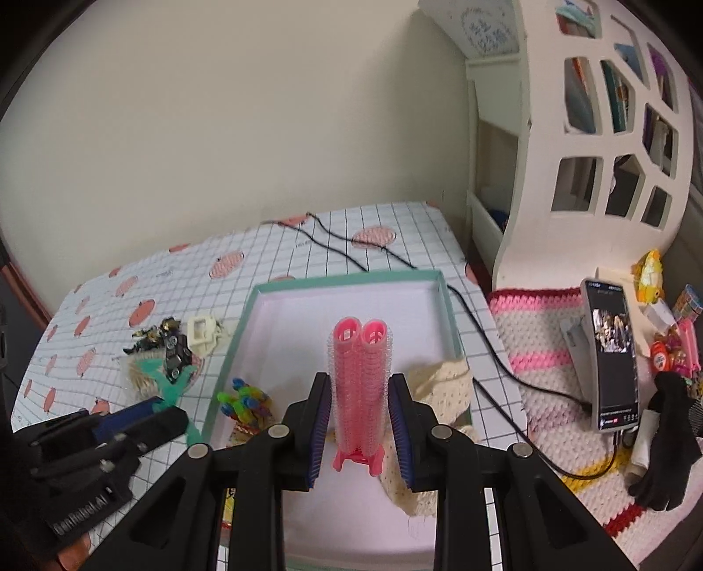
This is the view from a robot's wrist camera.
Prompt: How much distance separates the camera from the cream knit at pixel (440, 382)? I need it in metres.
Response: 0.169 metres

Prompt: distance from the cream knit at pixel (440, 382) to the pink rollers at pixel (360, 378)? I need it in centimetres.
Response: 8.3 centimetres

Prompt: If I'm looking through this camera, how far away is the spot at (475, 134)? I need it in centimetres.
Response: 38.5 centimetres

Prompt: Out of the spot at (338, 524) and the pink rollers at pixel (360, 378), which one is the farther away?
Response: The spot at (338, 524)

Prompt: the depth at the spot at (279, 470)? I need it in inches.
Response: 2.6 inches

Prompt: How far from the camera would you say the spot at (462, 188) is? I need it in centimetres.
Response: 49.4 centimetres

